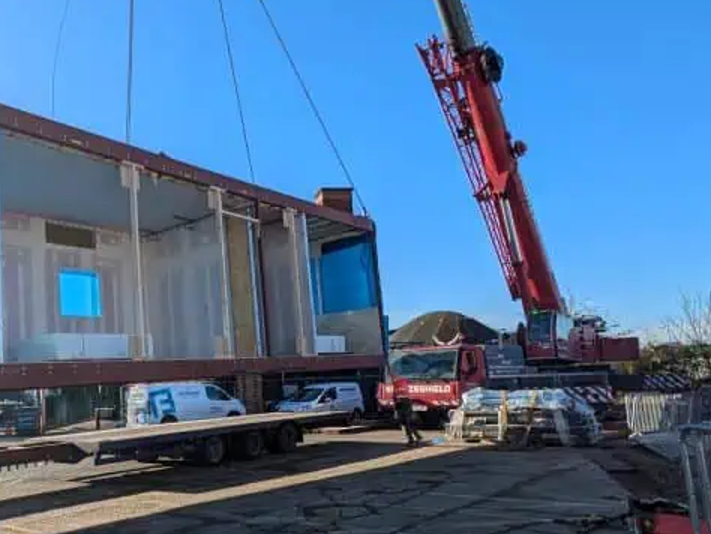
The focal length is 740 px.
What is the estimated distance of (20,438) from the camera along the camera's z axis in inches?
823

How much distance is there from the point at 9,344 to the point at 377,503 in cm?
580

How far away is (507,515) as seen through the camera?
27.0 ft

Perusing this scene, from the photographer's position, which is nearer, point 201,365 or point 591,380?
point 201,365

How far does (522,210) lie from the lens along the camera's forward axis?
2026 centimetres

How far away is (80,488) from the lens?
34.9ft

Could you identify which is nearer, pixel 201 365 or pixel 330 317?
pixel 201 365

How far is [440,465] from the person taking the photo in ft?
41.7

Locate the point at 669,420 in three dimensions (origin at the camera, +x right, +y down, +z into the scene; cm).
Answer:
(691, 356, 1831)

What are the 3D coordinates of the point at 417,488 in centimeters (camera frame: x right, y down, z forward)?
(78, 302, 1019)

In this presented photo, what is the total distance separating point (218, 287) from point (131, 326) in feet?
7.32

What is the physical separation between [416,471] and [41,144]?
7576 mm

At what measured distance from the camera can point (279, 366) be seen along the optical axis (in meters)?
11.6

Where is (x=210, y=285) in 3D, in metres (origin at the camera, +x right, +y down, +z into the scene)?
(-2.54, 0.34, 12.51)

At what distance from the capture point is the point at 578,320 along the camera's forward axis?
2478 centimetres

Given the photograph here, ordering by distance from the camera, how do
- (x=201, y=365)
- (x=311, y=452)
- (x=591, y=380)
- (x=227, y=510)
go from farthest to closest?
(x=591, y=380) → (x=311, y=452) → (x=201, y=365) → (x=227, y=510)

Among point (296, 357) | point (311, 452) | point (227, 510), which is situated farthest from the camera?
point (311, 452)

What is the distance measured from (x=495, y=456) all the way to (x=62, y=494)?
307 inches

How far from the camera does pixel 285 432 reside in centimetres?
1452

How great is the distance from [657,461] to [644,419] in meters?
6.19

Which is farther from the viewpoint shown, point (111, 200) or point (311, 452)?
point (311, 452)

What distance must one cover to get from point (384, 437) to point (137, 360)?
10808 mm

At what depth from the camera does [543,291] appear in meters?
21.5
